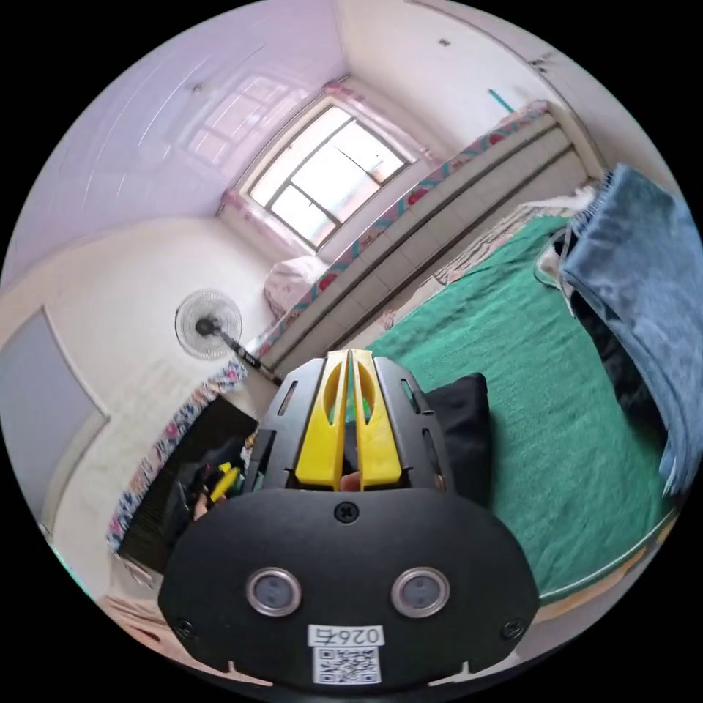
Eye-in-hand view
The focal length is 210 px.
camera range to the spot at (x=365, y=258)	141 centimetres.
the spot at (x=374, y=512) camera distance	4 centimetres.
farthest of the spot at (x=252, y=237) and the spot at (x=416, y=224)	The spot at (x=252, y=237).
